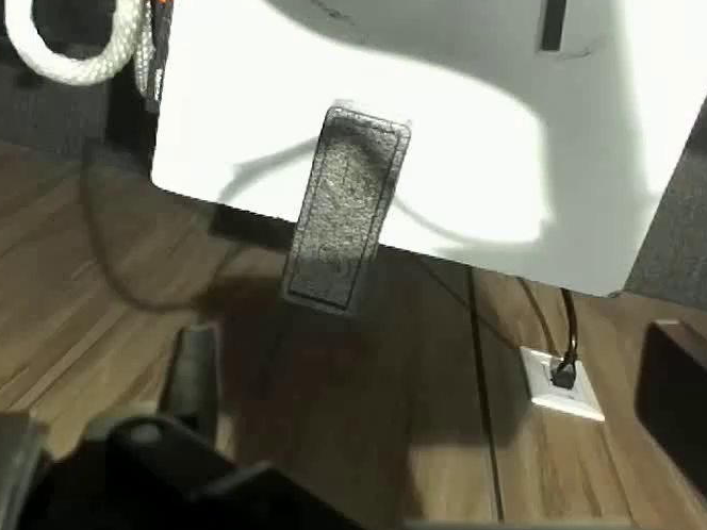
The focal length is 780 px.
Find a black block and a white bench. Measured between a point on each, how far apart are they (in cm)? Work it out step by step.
Black block: at (347, 209), depth ≈ 45.3 cm
White bench: at (462, 141), depth ≈ 45.5 cm
Gap across the image ≈ 7.8 cm
Depth gap = 45.5 - 45.3 = 0.2 cm
Straight-line distance = √(gap across the image² + depth gap²) = √(7.8² + 0.2²) = 7.8 cm
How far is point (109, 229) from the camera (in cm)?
117.1
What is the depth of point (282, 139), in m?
0.476
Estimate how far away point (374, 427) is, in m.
0.795
